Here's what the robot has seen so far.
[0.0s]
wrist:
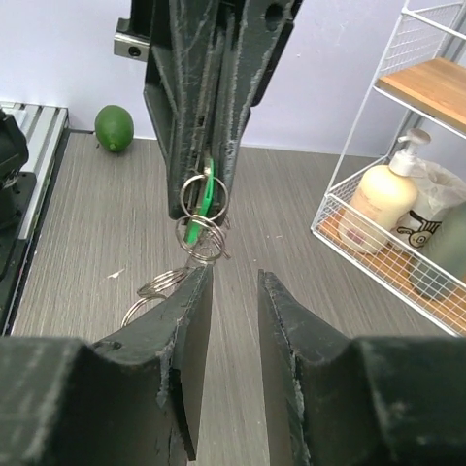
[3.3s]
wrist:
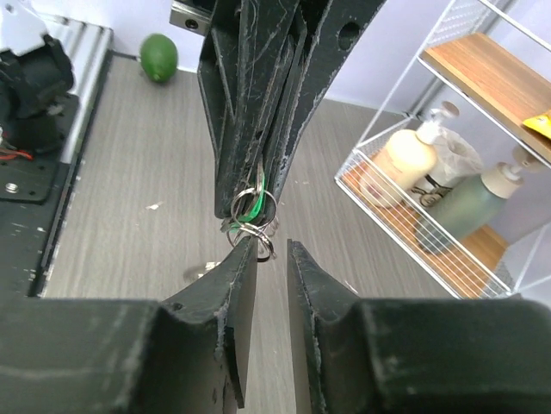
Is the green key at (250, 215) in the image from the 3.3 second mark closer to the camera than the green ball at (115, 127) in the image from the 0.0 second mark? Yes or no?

Yes.

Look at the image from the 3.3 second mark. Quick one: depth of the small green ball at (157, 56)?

Approx. 55.7cm.

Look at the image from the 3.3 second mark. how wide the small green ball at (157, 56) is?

Approx. 6.2cm.

